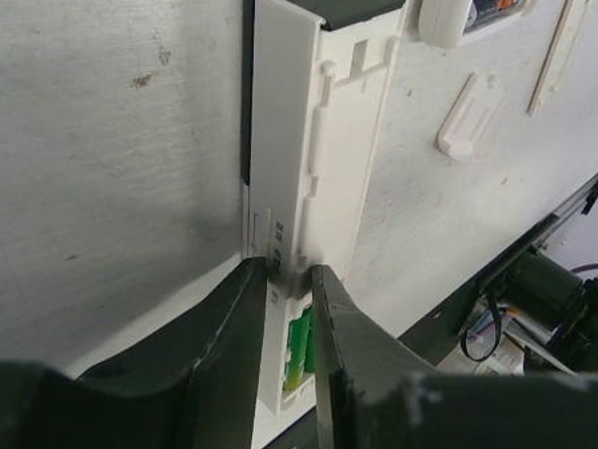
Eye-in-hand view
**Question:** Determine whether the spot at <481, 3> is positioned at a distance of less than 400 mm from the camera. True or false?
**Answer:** True.

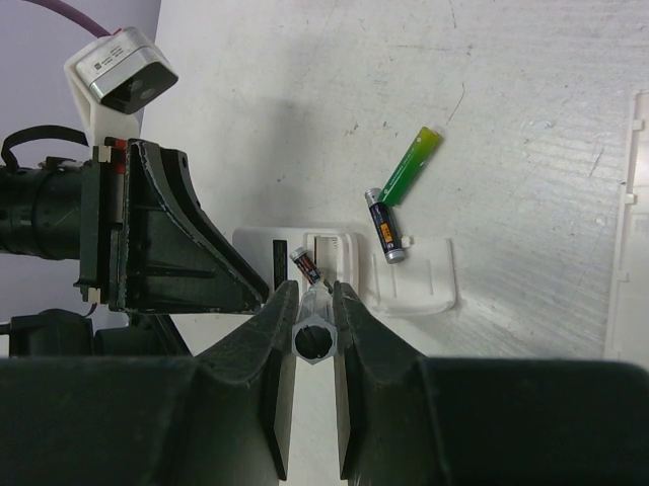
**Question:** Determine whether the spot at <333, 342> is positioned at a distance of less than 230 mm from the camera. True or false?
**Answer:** True.

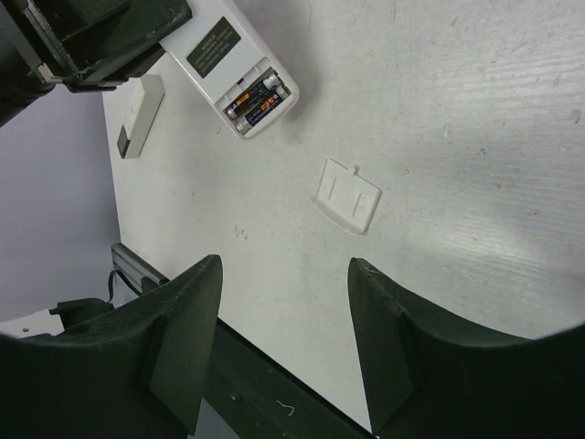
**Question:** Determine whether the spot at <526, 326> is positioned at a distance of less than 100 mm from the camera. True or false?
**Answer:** False.

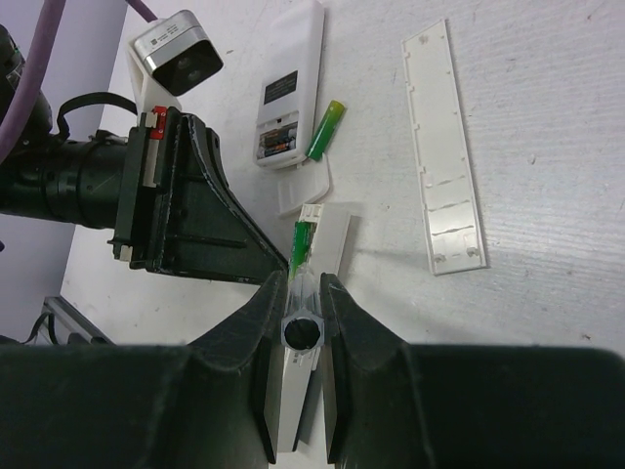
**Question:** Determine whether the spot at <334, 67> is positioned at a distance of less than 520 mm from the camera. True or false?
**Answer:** True.

